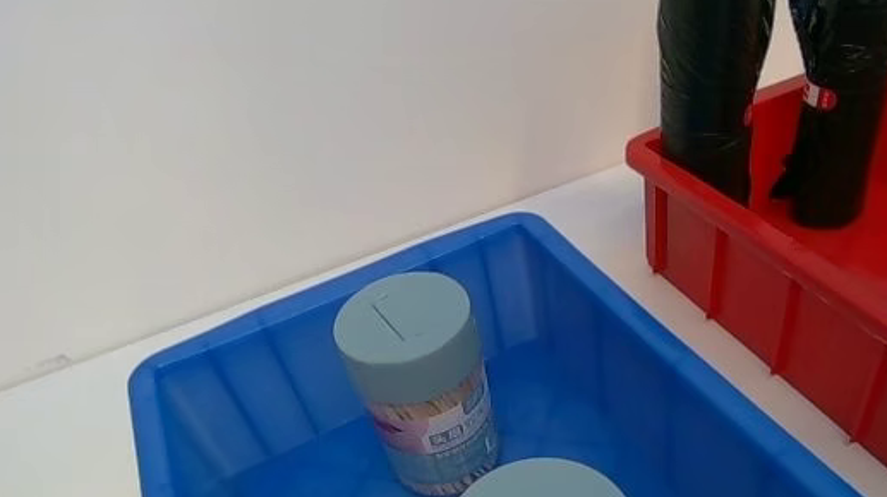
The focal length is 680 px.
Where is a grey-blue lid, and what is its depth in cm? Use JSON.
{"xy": [405, 336], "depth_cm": 22.7}
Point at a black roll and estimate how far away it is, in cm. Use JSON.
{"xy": [714, 19], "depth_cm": 27.0}
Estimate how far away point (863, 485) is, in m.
0.262
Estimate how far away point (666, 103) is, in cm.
30.9
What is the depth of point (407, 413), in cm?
23.6
